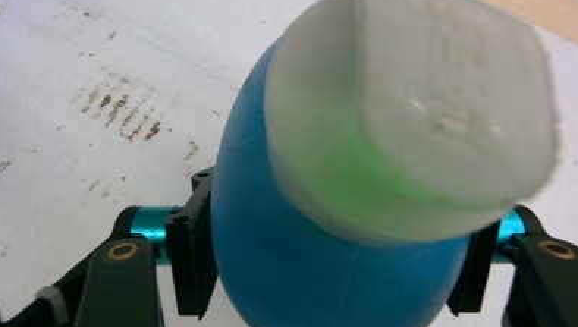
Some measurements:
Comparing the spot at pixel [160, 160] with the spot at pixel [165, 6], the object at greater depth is the spot at pixel [165, 6].
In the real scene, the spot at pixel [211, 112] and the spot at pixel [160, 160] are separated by 2.0 inches, point to point.
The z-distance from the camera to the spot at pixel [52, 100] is 9.2 inches.
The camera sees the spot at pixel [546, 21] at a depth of 11.7 inches.
